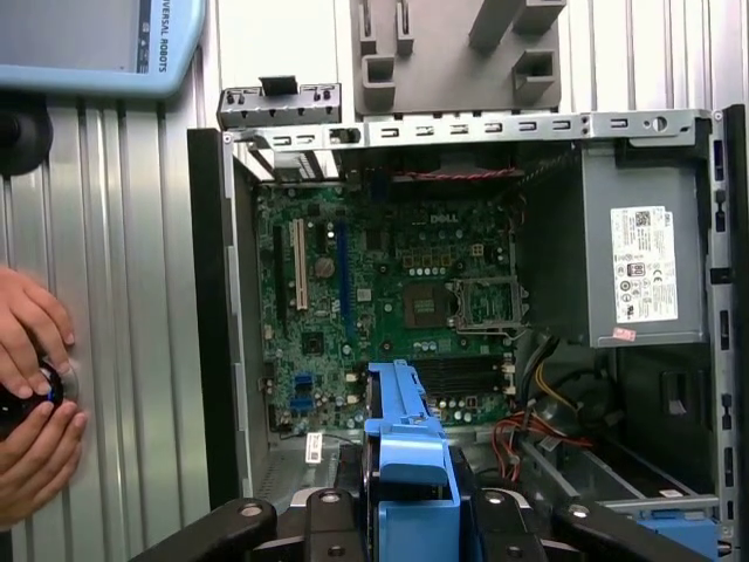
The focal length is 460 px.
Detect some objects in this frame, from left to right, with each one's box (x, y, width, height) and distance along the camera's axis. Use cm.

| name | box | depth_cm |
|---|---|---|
| black plastic part | [0, 94, 53, 83] | 45.1 |
| blue gray teach pendant | [0, 0, 205, 97] | 43.0 |
| black plastic part | [131, 499, 146, 63] | 9.6 |
| black plastic part | [187, 129, 54, 379] | 29.2 |
| green motherboard | [257, 187, 264, 245] | 44.9 |
| black plastic part | [260, 76, 38, 21] | 33.1 |
| black plastic part | [304, 489, 62, 73] | 9.6 |
| black plastic part | [362, 55, 34, 56] | 42.2 |
| black plastic part | [513, 49, 44, 56] | 44.7 |
| black plastic part | [551, 500, 157, 62] | 9.7 |

